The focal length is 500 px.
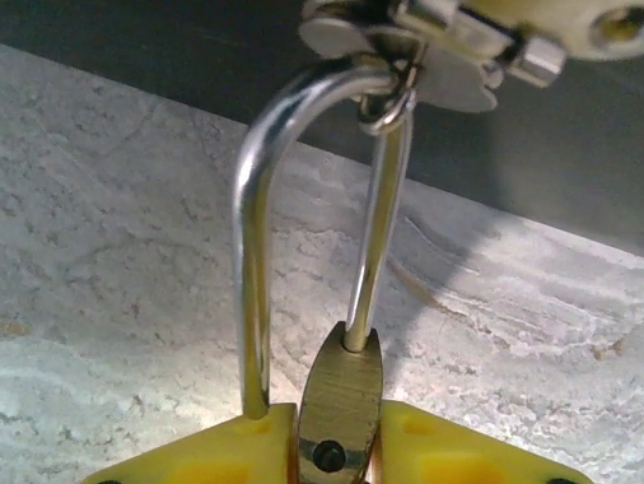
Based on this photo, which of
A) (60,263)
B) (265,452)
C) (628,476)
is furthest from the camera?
(628,476)

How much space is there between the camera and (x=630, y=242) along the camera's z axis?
128 millimetres

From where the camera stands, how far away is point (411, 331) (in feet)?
0.386

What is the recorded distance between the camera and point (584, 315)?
135 millimetres

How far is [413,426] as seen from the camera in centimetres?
7.8

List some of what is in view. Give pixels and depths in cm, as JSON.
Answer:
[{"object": "brass padlock", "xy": [340, 401], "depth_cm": 8.1}]

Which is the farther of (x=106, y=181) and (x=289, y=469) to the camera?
(x=106, y=181)

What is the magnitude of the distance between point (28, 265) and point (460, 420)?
0.333ft

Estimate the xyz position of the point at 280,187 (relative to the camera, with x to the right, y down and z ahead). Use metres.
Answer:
(-0.009, -0.012, 0.107)

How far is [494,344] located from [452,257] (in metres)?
0.025

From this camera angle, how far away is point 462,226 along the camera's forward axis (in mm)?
122

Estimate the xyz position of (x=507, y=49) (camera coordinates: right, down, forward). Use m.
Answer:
(0.019, -0.020, 0.052)

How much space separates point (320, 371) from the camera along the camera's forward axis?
3.34 inches

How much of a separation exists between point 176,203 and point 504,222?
0.261ft

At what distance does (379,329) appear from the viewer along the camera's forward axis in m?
0.115

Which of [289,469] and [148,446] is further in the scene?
[148,446]

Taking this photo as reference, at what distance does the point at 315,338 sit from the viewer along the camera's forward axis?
0.110 meters

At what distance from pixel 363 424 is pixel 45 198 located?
0.070m
